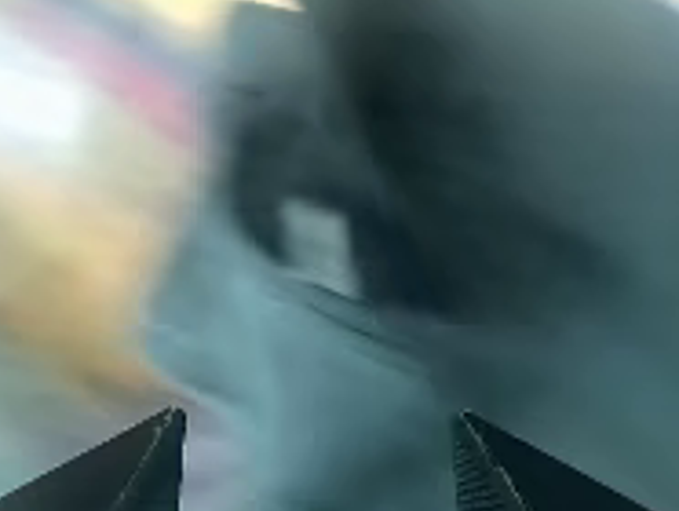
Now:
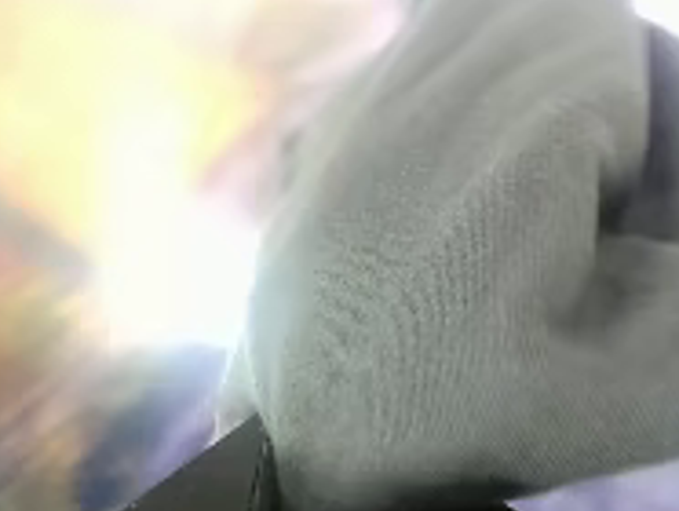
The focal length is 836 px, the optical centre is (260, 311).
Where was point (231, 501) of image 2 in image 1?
on the gripper
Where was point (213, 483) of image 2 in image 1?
on the gripper
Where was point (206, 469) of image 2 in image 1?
on the gripper
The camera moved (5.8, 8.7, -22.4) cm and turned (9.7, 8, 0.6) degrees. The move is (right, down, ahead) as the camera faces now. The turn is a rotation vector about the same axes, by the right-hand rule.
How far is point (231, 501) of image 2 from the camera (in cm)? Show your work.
Same point in image 1: it moves with the camera, so can't triangulate
Estimated depth ≈ 12.3 cm
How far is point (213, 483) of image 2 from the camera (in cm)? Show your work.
Same point in image 1: it moves with the camera, so can't triangulate
Estimated depth ≈ 12.8 cm
